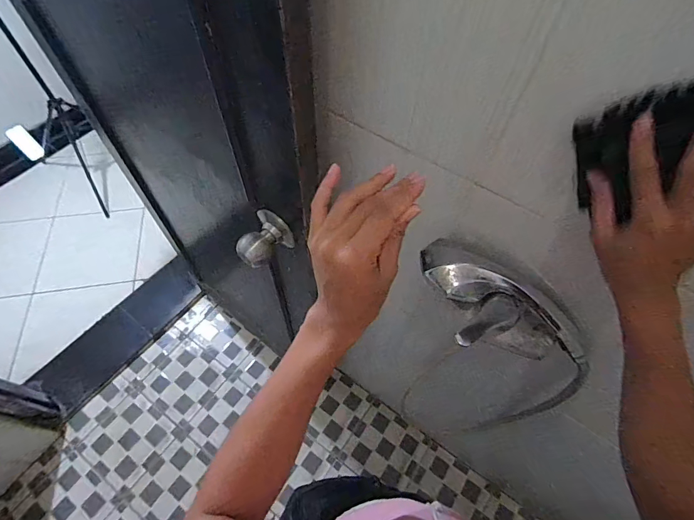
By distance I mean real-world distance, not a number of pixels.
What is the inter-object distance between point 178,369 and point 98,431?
0.300 metres

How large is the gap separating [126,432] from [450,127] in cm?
141.1

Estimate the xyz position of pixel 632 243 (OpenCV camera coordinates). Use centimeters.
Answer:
(24.5, -1.4, 32.3)

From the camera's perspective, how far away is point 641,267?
326 mm

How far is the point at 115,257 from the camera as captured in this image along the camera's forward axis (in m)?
1.620

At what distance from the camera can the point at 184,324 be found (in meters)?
1.478

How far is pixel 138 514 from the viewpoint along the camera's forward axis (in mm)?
1165

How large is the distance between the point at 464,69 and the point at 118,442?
147.5cm

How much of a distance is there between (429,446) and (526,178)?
1172mm

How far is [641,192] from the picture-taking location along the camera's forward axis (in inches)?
11.98

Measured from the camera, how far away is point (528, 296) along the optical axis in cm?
46.1

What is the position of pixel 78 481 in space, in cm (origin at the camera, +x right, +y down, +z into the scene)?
(-84.0, 69.5, 117.5)

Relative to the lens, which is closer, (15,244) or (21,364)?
(21,364)

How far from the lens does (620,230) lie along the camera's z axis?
32.7 cm

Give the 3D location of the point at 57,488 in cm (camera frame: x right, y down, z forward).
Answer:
(-89.3, 70.9, 115.9)

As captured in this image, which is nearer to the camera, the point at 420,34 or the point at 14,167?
the point at 420,34

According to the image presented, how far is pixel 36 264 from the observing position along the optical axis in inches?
62.32

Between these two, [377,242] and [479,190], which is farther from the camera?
[479,190]

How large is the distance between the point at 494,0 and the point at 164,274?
5.165 ft

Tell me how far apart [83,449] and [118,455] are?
0.355 ft

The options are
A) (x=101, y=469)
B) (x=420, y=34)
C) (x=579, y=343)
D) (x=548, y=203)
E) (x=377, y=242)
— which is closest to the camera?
(x=377, y=242)

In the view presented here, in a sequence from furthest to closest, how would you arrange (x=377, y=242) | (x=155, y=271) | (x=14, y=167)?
(x=14, y=167) → (x=155, y=271) → (x=377, y=242)

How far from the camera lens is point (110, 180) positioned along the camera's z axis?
177.4 cm
